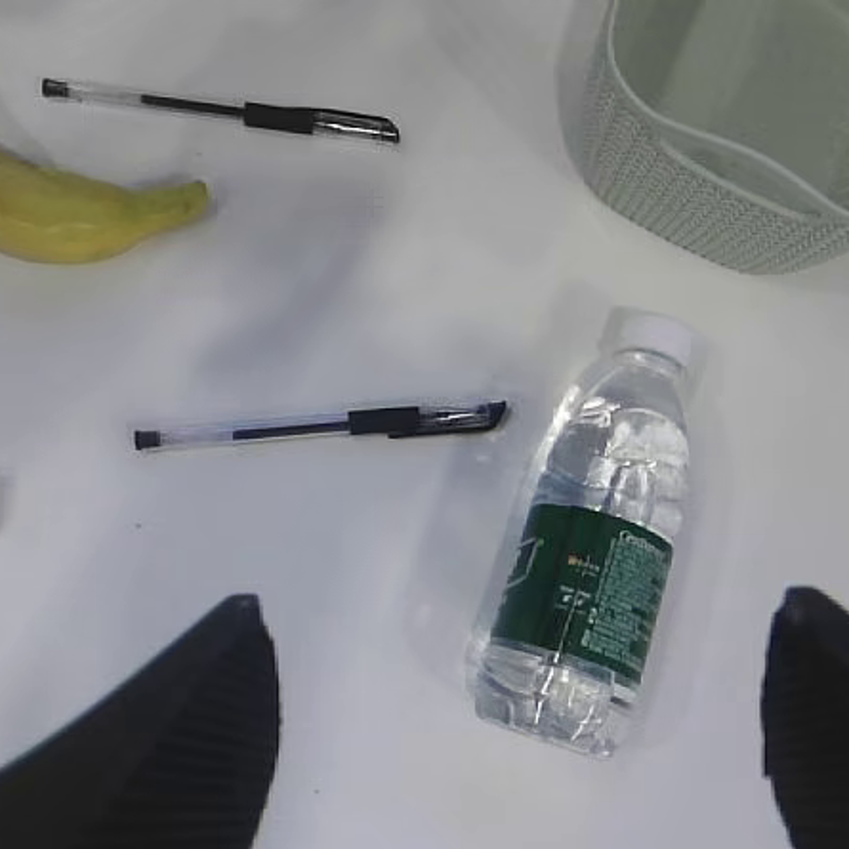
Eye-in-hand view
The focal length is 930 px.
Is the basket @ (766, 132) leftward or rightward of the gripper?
Right.
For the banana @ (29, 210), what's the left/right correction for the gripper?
Left by 18.0 centimeters.
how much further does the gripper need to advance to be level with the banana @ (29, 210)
About 26.6 centimeters.
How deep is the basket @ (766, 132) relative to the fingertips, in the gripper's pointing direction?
About 39.8 centimeters.
